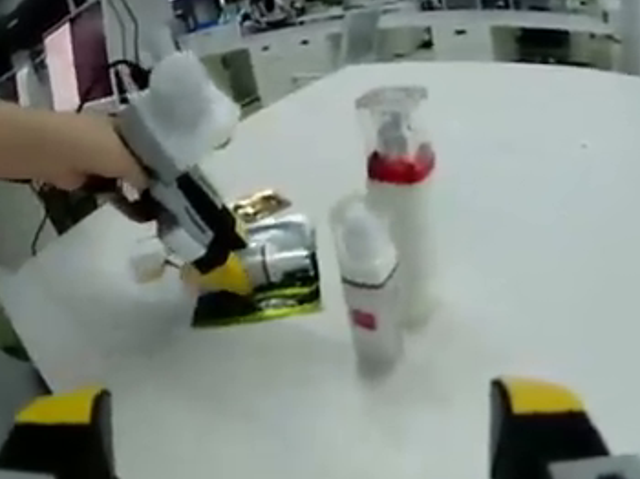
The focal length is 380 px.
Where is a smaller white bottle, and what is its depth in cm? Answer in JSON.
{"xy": [366, 253], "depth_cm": 19.9}
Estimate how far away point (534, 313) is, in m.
0.245
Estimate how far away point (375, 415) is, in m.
0.216
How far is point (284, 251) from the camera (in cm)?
34.4
